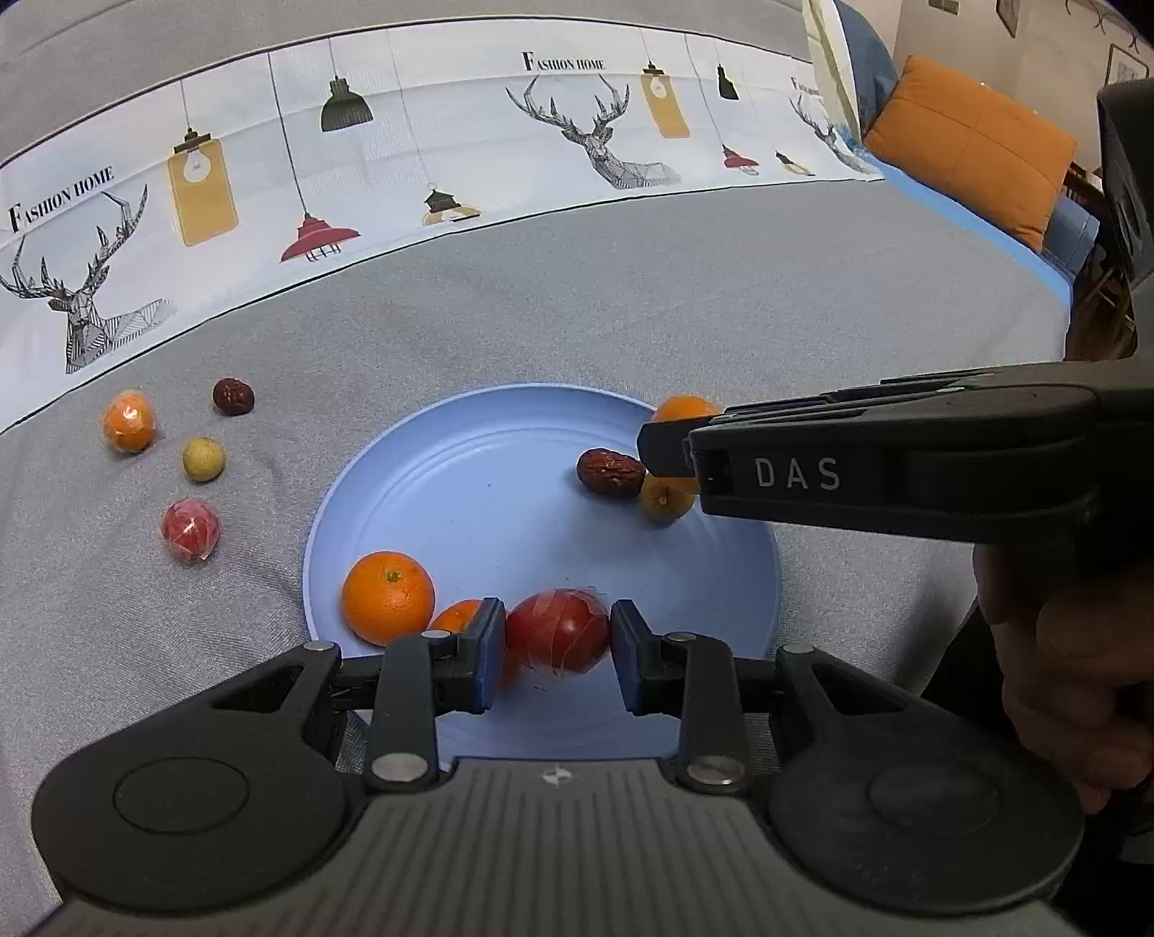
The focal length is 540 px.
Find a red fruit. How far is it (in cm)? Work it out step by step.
Position in the image: (559, 632)
Edges: (557, 589), (557, 675)
Size in the image = 675 - 589 = 86 px
True size ~ 2.5 cm
Distance = focal length * true size / size in the image = 540 * 2.5 / 86 = 15.7 cm
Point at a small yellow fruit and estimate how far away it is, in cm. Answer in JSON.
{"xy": [202, 457], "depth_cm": 25.7}
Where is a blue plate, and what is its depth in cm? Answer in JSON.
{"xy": [470, 486], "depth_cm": 26.6}
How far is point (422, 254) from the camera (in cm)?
44.0
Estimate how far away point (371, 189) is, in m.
0.48
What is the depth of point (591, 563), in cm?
24.3
